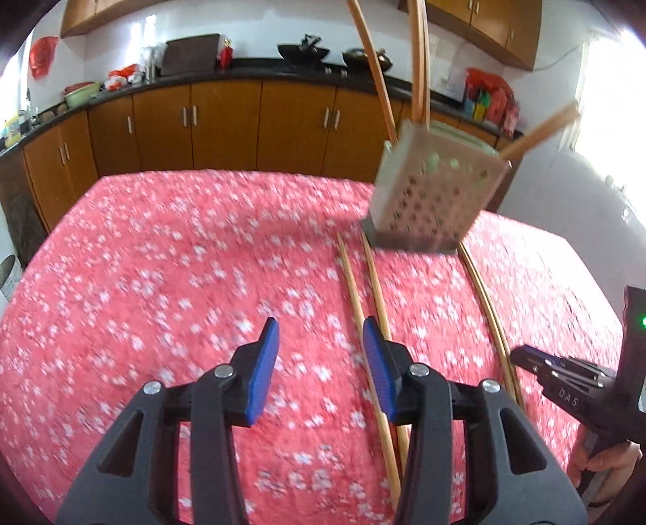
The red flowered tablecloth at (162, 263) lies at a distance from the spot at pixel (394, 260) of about 24.3 cm.
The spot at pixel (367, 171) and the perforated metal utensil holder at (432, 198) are 129.4 cm apart.
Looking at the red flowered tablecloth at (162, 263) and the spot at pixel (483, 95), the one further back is the spot at pixel (483, 95).
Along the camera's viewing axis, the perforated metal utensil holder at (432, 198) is 23.1 cm out.
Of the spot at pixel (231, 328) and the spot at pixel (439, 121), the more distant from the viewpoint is the spot at pixel (439, 121).
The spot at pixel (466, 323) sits 21.6 cm from the camera.
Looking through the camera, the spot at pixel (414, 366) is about 7.7 cm away.
